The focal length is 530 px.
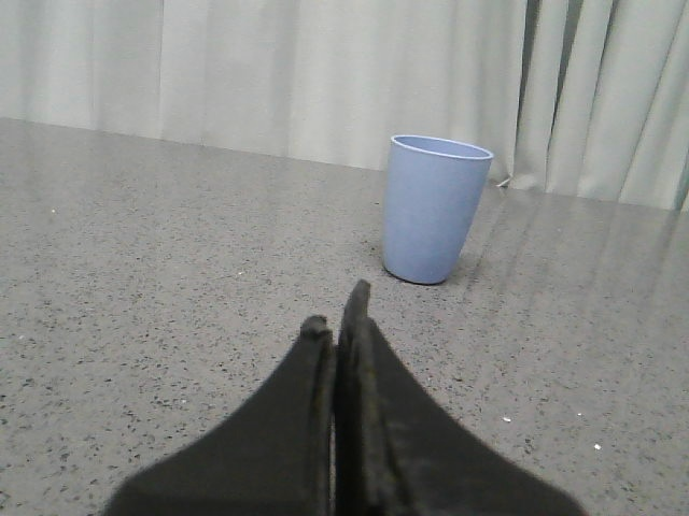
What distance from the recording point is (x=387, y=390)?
8.5 cm

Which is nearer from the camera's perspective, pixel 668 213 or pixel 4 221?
pixel 4 221

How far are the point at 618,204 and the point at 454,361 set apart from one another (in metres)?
0.624

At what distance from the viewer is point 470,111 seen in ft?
2.530

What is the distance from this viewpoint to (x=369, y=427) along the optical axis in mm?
77

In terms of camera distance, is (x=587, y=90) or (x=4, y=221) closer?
(x=4, y=221)

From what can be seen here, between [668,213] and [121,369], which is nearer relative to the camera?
[121,369]

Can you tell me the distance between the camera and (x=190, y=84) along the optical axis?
739mm

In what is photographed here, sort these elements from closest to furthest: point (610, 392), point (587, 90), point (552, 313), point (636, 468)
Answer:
1. point (636, 468)
2. point (610, 392)
3. point (552, 313)
4. point (587, 90)

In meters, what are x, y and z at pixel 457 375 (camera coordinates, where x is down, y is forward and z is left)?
(0.081, 0.303, -0.064)

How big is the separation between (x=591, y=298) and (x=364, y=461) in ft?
1.383

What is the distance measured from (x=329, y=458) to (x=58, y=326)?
0.837ft

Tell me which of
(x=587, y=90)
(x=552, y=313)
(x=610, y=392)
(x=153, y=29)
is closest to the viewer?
(x=610, y=392)

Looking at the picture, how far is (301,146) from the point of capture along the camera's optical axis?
2.569ft

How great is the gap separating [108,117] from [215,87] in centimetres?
15.9

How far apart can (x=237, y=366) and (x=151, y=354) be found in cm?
4.6

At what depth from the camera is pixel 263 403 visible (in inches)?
3.22

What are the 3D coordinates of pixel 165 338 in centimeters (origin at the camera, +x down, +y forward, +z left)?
(5.8, 29.6, 10.1)

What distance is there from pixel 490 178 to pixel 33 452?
2.352 ft

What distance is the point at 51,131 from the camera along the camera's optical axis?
0.718m

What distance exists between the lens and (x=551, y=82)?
0.759 meters

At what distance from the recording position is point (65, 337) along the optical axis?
0.930 feet

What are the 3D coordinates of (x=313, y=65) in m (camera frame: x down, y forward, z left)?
(-0.238, 0.744, 0.045)
